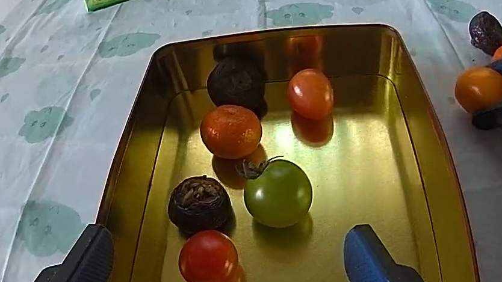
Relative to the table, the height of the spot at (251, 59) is 3 centimetres.
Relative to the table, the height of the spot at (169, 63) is 4 centimetres.
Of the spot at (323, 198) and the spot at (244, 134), the spot at (244, 134) is higher.
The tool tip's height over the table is 8 centimetres.
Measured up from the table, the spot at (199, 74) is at 2 centimetres.
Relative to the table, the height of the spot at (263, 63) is 2 centimetres.
